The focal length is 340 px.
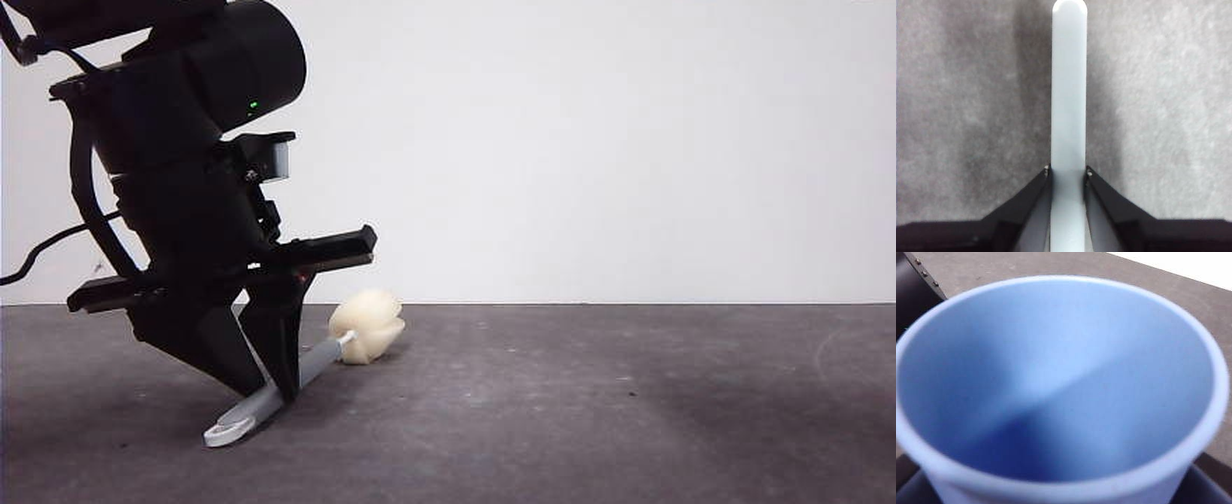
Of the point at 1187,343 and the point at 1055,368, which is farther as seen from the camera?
the point at 1055,368

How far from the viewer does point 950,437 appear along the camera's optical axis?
0.104 m

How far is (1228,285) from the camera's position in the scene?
0.729m

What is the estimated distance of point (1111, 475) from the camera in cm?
13.0

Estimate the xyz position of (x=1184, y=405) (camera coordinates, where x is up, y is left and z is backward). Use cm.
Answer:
(-0.7, -3.0, -8.7)

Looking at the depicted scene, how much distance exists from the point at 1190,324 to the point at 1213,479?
38 mm

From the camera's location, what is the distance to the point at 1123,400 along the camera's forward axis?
0.117 m

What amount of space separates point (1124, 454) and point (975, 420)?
5.4 cm

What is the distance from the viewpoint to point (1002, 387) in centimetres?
12.1

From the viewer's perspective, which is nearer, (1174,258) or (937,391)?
(937,391)

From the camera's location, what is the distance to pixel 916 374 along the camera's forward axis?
0.278ft

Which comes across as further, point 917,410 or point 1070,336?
point 1070,336

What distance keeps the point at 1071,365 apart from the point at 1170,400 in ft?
0.131

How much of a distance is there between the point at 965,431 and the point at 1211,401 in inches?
3.02

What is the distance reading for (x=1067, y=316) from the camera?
11.3 centimetres

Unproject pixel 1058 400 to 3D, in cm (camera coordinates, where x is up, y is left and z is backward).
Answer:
(-0.8, 0.2, -13.0)

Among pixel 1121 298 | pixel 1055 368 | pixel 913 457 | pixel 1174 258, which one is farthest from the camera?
pixel 1174 258

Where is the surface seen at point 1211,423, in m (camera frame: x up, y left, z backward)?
(-0.008, -0.028, -0.065)

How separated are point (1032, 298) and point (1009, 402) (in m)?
0.040

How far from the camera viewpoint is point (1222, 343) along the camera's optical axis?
1.975ft

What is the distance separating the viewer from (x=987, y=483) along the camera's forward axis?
0.189 feet

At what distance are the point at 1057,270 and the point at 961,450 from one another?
0.678 meters

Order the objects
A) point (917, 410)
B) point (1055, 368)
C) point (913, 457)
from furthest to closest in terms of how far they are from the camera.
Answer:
point (1055, 368)
point (917, 410)
point (913, 457)
